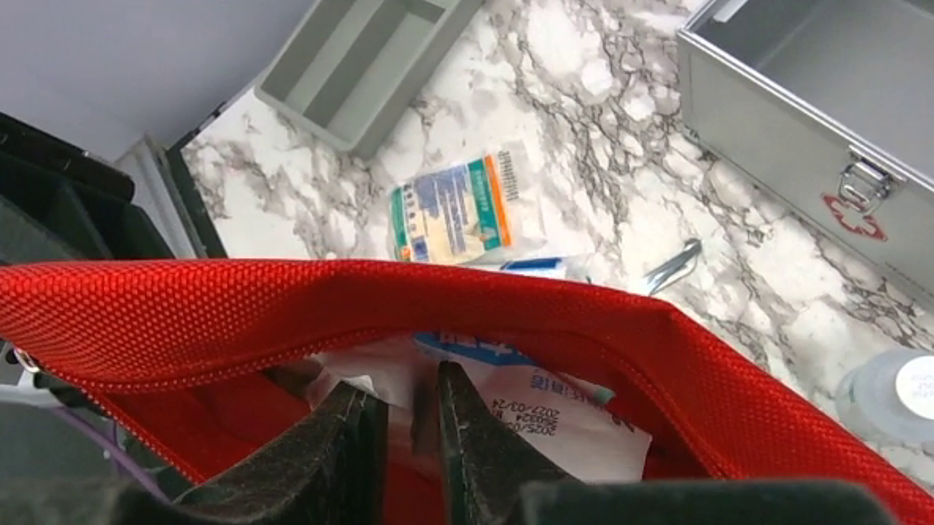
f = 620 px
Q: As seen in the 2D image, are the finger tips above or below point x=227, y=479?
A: In the 2D image, the finger tips are above point x=227, y=479.
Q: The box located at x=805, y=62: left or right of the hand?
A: Right, judging by the image.
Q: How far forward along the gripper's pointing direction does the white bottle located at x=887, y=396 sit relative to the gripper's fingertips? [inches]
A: Still 2.6 in.
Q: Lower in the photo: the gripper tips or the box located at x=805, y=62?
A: The gripper tips are lower in the photo.
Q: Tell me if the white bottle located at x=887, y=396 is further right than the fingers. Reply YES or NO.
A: YES.
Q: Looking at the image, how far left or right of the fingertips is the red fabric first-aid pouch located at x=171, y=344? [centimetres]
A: 4.1 cm to the left, roughly.
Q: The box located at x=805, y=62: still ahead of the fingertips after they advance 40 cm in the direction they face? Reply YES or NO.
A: NO.
